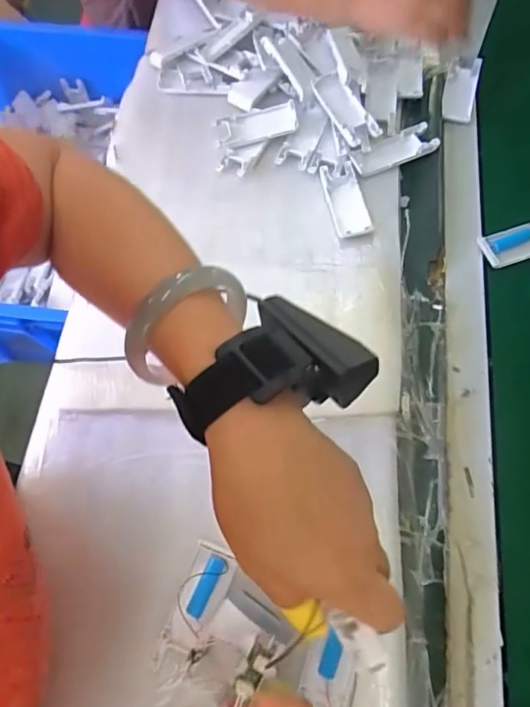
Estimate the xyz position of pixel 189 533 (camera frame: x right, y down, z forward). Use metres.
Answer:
(-0.068, 0.162, 0.459)

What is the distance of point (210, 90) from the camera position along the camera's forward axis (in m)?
0.672

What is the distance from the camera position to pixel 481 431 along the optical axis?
491 mm

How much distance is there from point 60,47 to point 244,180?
512 mm

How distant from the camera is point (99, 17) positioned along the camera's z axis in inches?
40.32

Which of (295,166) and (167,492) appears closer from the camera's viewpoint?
(167,492)

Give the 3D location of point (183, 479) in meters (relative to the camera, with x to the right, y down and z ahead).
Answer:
(-0.077, 0.119, 0.481)

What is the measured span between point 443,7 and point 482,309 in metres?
0.319

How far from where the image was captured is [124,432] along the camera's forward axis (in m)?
0.502

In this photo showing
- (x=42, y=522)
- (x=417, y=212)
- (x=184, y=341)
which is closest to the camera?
(x=184, y=341)

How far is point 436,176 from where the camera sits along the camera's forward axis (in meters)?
0.607

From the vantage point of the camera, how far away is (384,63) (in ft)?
2.191

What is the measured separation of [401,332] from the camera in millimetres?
545

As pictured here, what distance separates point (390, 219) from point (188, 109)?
30.8 cm

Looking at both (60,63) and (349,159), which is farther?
(60,63)

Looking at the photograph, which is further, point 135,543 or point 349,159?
point 349,159

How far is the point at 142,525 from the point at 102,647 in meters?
0.099

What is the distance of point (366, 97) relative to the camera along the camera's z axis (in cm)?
63.9

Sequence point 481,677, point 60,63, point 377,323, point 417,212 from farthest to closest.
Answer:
1. point 60,63
2. point 417,212
3. point 377,323
4. point 481,677

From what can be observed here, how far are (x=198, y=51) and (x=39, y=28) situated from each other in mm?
356

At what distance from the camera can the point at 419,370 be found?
1.701 feet

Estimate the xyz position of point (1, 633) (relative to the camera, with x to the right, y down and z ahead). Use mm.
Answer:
(-121, 129, 235)

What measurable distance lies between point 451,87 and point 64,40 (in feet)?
2.089
